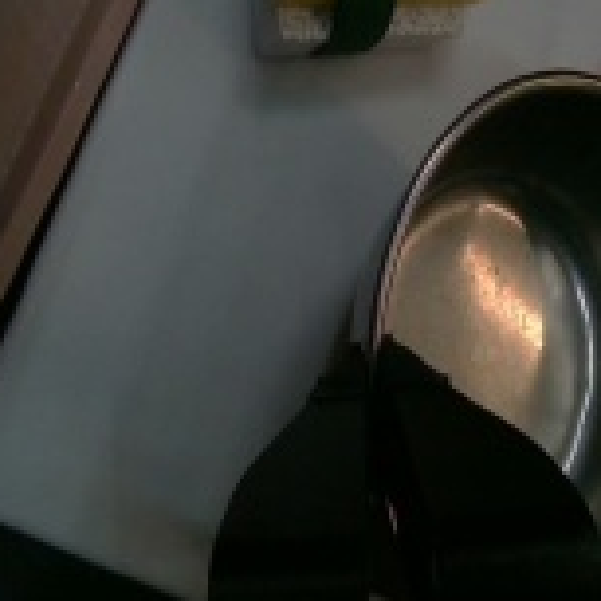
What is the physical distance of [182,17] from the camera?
0.182 metres

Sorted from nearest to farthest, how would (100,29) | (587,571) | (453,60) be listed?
1. (587,571)
2. (100,29)
3. (453,60)

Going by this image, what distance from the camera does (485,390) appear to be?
0.172 m

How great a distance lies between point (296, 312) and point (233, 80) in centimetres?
5.7

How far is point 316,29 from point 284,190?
0.129 feet

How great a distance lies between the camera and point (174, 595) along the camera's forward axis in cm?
18.7

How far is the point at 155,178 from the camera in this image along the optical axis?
0.181 m

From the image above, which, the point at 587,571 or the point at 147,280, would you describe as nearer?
the point at 587,571

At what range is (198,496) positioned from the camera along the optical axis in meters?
0.188

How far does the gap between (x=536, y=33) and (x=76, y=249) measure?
171 mm

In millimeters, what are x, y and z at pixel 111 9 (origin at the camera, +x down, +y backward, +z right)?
(-59, -169, -51)

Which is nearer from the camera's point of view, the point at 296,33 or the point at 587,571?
the point at 587,571

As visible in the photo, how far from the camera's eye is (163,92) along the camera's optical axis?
18.1 centimetres

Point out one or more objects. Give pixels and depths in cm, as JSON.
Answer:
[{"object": "white cutting board", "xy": [170, 198], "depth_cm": 18.3}, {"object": "silvery-grey bowl", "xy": [583, 355], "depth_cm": 17.5}]

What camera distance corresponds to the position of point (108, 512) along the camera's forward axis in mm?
180

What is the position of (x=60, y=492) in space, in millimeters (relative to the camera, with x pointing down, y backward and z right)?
(39, -176, -65)

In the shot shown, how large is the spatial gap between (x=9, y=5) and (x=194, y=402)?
0.313ft

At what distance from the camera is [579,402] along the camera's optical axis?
0.175m
